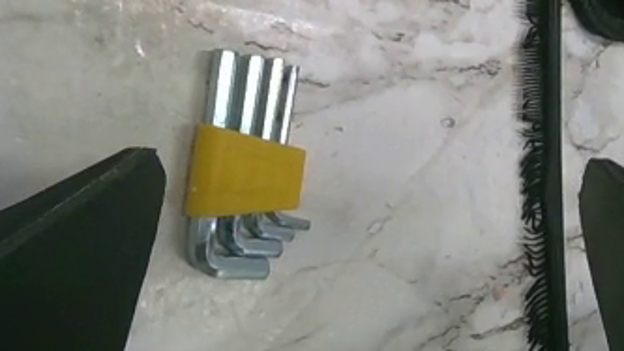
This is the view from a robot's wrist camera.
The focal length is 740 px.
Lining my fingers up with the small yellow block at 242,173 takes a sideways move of 0.033 m to the left.
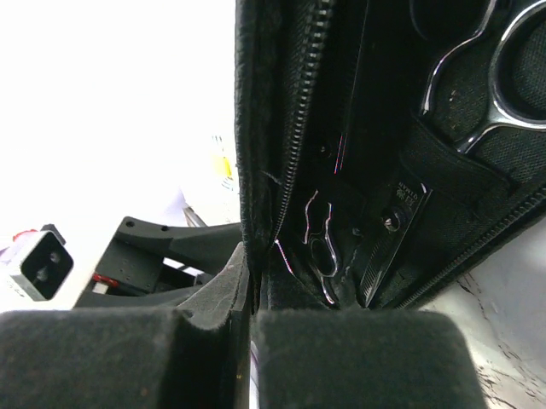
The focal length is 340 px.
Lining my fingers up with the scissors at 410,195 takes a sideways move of 0.052 m to the right.
